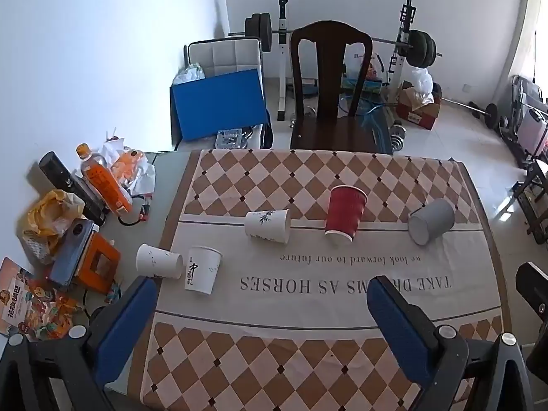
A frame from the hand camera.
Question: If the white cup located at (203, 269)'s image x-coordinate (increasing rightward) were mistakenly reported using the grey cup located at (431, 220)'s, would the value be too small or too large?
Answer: too large

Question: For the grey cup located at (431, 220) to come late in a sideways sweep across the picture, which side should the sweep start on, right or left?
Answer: left

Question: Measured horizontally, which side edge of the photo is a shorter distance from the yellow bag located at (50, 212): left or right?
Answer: left

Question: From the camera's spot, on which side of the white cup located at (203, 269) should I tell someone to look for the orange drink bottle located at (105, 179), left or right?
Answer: left

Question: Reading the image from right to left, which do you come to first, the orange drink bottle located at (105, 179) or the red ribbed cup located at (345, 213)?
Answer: the red ribbed cup

